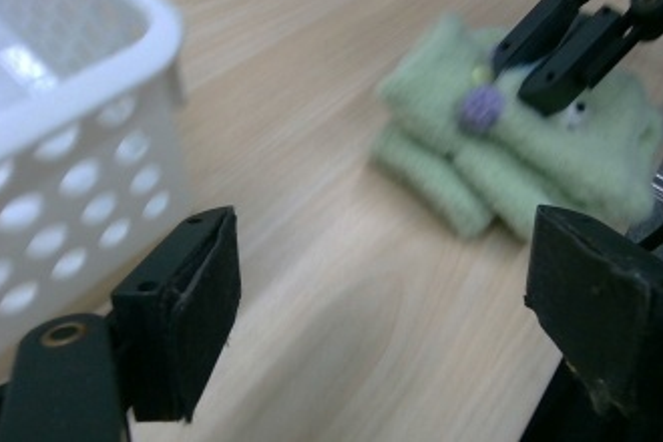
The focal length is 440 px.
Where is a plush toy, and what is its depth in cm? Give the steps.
Pixel: (491, 159)
Edges: (380, 99), (649, 188)
Size in pixels = √((649 - 380)² + (188 - 99)²) = 283 px
Physical size ≈ 10.9 cm
Depth = focal length · physical size / size in pixels = 440 · 10.9 / 283 = 16.9 cm
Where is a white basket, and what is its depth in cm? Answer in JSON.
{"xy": [57, 193], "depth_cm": 10.6}
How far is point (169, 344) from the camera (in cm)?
6.5
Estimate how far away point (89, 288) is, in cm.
14.5
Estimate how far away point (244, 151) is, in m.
0.19
